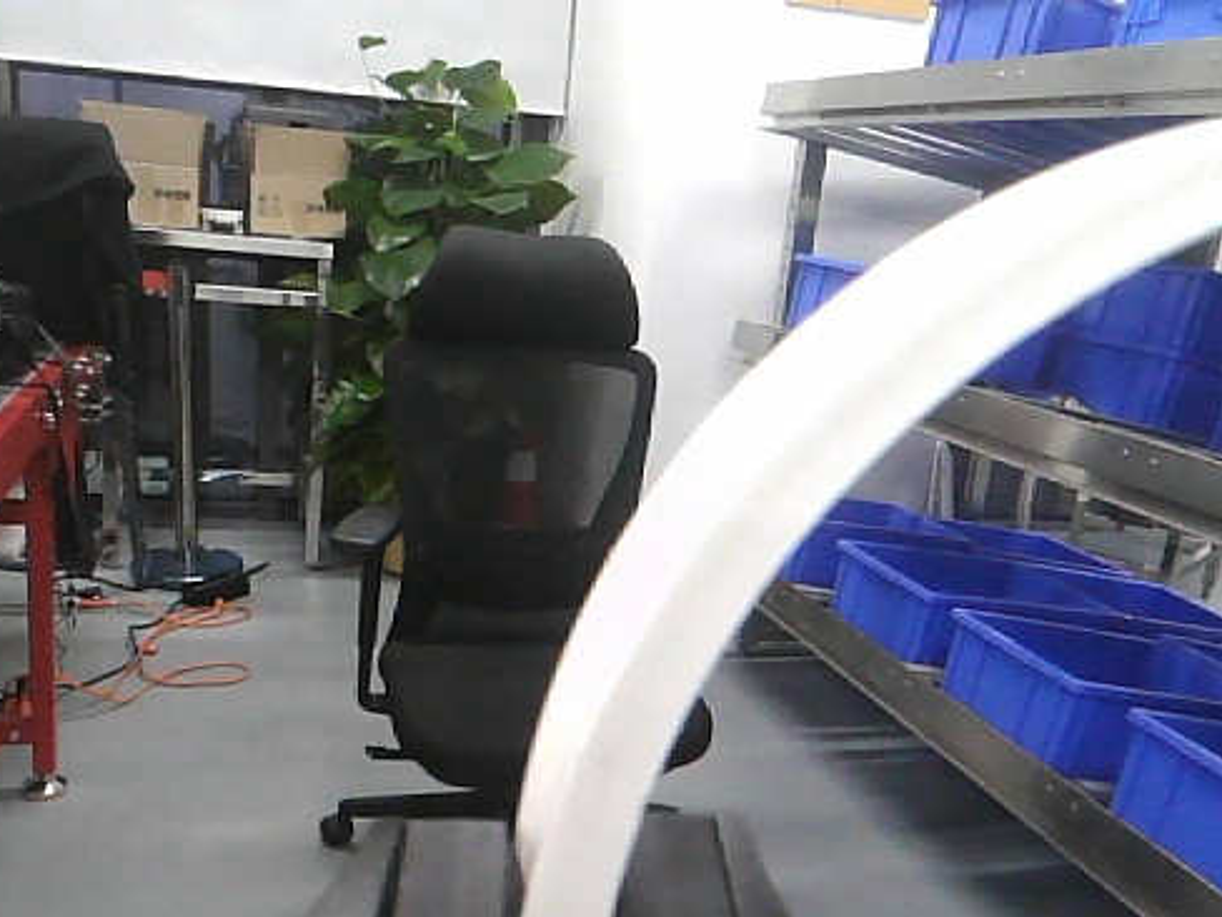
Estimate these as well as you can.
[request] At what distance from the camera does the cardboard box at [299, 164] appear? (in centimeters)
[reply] 324.3
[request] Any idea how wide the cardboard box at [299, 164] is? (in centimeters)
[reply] 19.3
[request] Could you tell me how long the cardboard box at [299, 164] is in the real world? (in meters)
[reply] 0.271
